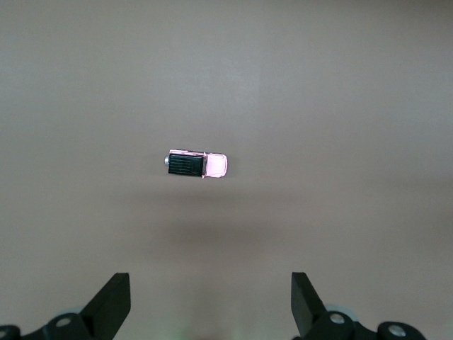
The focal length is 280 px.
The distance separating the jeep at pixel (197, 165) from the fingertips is 418 millimeters.
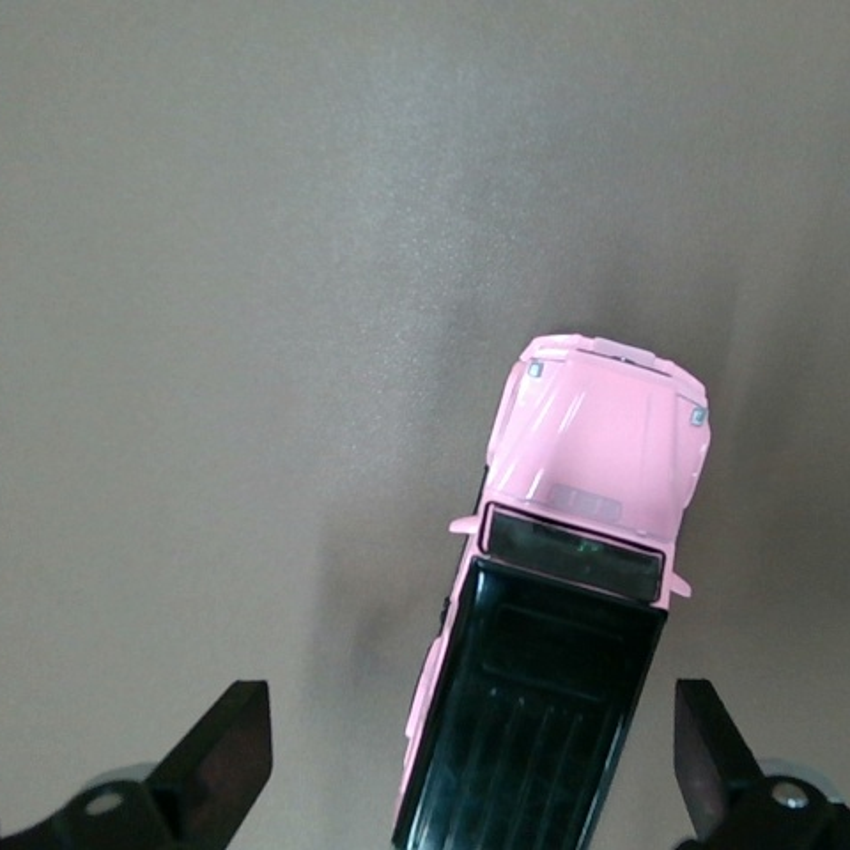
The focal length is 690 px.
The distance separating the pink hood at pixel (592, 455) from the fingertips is 63 millimeters.
